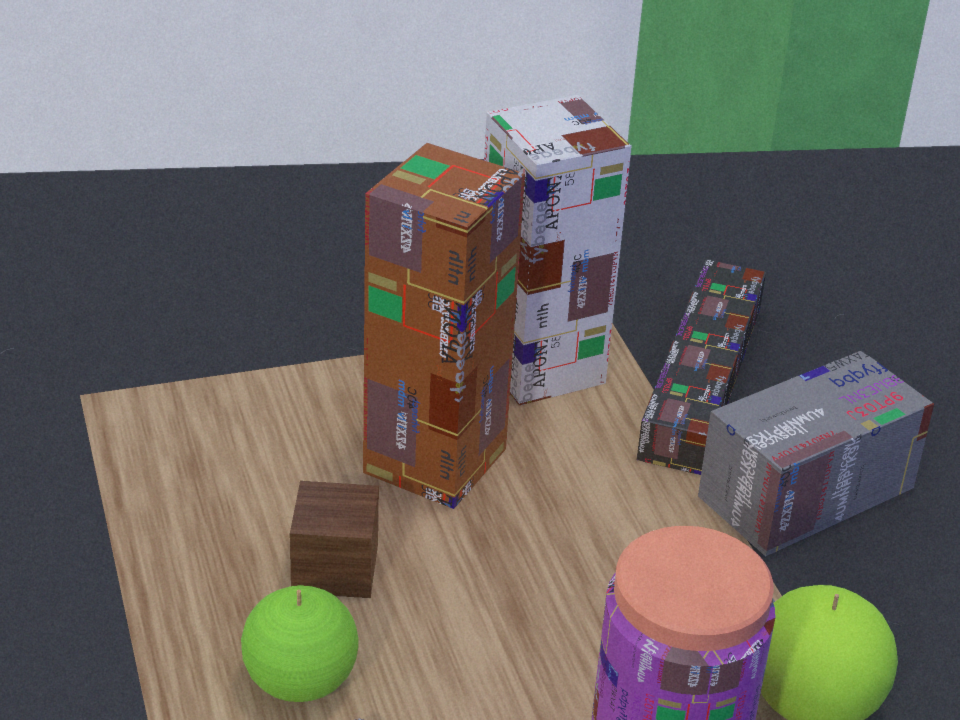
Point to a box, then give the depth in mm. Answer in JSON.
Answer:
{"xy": [701, 366], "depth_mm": 1248}

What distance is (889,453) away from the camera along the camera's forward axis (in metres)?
1.165

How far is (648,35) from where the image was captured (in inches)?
105.57

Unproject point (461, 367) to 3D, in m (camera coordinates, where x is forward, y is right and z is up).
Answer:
(1.101, -0.011, -0.005)

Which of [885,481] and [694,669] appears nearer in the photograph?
[694,669]

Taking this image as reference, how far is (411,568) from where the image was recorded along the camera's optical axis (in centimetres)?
112.3

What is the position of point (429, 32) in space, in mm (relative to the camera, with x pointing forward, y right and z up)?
(3421, -96, 623)

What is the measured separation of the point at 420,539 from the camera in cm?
114.5

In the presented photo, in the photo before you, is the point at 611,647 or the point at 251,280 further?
the point at 251,280

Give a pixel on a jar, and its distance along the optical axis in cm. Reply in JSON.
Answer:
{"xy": [684, 629], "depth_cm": 87.8}

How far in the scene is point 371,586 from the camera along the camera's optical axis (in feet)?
3.610

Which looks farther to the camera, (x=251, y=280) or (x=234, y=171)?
(x=234, y=171)

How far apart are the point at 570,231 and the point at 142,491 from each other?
1.075ft

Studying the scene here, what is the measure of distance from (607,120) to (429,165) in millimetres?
2117

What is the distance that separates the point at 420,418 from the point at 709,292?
289mm

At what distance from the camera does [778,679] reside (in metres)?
0.997

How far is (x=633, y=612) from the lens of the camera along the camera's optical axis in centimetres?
89.2

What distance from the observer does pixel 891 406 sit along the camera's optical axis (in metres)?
1.159

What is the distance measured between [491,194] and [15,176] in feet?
1.860
